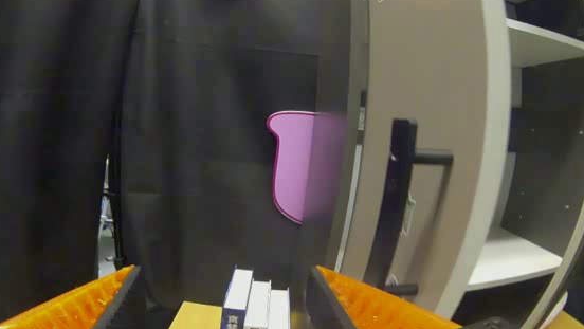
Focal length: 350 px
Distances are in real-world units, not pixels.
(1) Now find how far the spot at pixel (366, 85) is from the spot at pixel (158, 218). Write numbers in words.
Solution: fifty-five centimetres
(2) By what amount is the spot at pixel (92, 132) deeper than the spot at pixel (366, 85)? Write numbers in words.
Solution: fifteen centimetres
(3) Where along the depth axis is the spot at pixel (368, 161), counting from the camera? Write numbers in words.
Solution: thirty-six centimetres
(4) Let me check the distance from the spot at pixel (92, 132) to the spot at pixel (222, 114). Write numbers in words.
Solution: twenty-eight centimetres
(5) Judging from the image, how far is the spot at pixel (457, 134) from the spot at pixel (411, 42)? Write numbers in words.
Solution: eleven centimetres
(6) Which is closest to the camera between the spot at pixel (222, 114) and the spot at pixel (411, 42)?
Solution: the spot at pixel (411, 42)
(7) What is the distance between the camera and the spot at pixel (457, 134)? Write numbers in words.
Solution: eighteen centimetres
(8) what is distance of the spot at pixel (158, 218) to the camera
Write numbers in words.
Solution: sixty-nine centimetres
